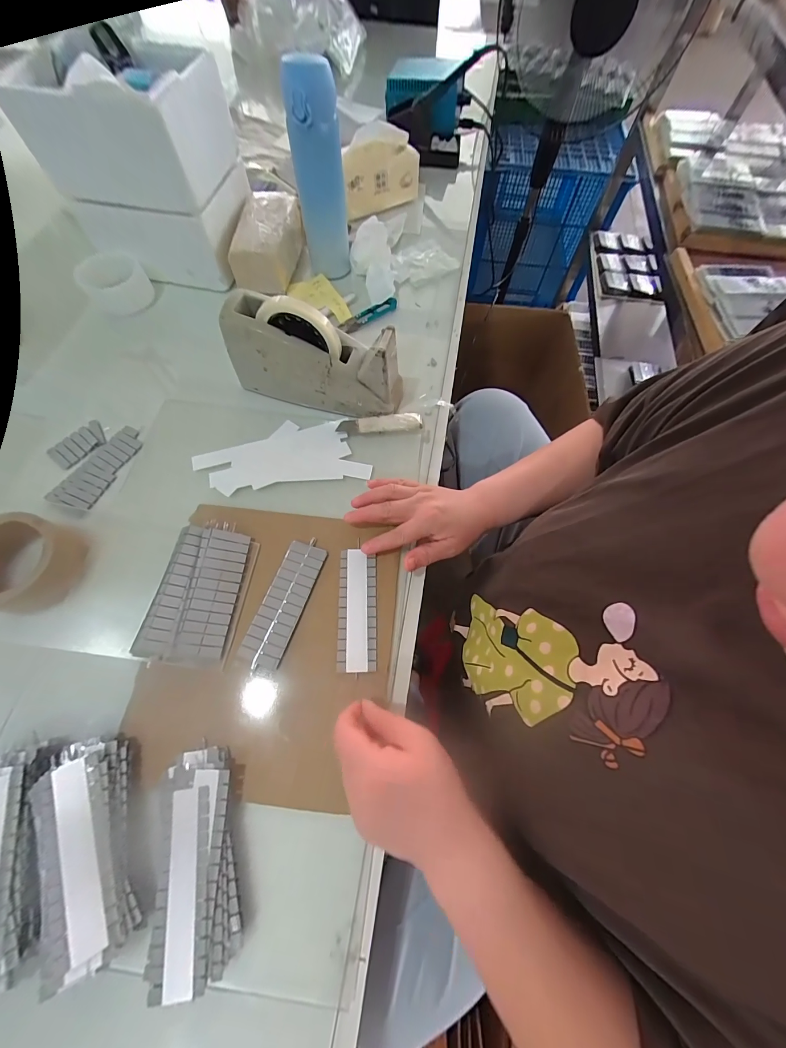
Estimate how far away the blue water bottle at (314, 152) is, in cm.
49.4
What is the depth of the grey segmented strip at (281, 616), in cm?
37.3
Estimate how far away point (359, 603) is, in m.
0.372
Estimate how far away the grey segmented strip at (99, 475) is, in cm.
44.2
